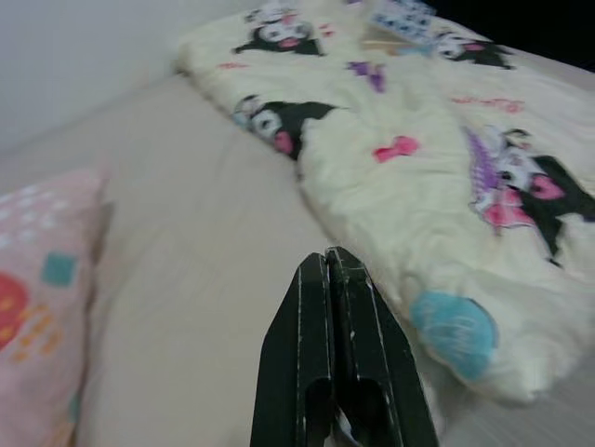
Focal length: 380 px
Depth of the spot at 550,70 from the viewer?
1) 26.0 cm 2) 140.3 cm 3) 45.6 cm 4) 80.0 cm
4
camera to the spot at 576,225 distance pls
1) 48.7 cm 2) 22.2 cm
1
For this image, determine the depth of the spot at 331,178.
1) 55.5 cm 2) 15.2 cm 3) 105.9 cm 4) 29.1 cm
1
How far away from the viewer does the spot at 325,100 sit?
1) 41.5 cm 2) 69.5 cm
2
What's the z-distance of the spot at 391,116 from the camera?
1) 39.4 cm 2) 23.2 cm 3) 66.9 cm
3
please estimate depth for the spot at 389,13
1) 146.4 cm 2) 90.4 cm
2
